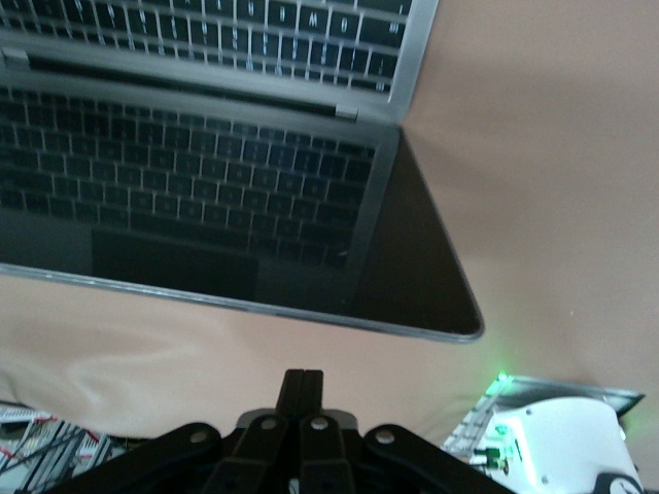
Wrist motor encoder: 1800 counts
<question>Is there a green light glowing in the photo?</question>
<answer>Yes</answer>
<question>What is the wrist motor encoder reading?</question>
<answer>1800 counts</answer>
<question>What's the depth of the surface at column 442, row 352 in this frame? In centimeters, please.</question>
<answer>46.1</answer>
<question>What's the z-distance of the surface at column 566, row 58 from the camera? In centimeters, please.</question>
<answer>25.6</answer>
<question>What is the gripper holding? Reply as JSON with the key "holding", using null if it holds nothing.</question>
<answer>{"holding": null}</answer>
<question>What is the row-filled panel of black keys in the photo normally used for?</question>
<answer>Typing</answer>
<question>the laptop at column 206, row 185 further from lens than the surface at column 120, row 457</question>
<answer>Yep.</answer>
